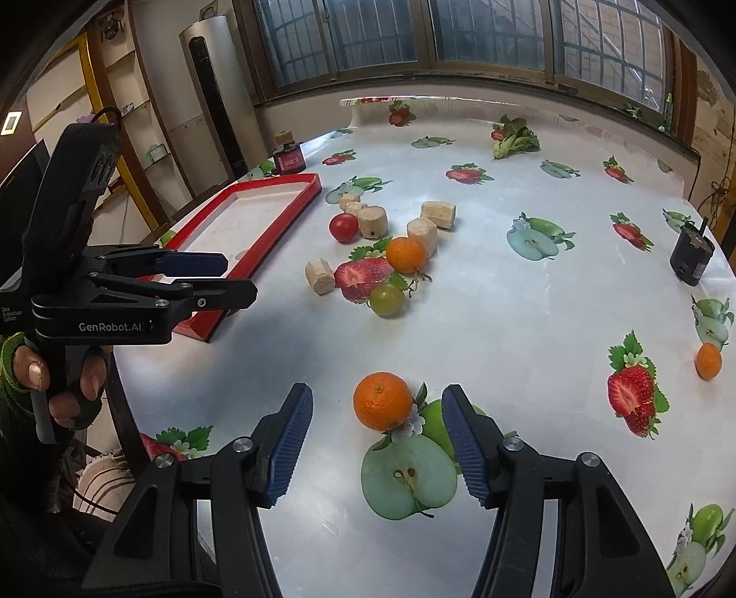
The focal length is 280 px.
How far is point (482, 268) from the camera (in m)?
0.252
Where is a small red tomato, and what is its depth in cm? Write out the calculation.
Position in the image: (343, 227)
Opposite edges: (333, 237), (355, 215)
Span in pixels = √((355 - 333)² + (237 - 215)²) = 31 px
True span ≈ 3.3 cm
Distance from the camera = focal length · true span / span in pixels = 280 · 3.3 / 31 = 29.8 cm
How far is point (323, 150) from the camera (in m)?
0.571
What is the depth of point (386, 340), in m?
0.219
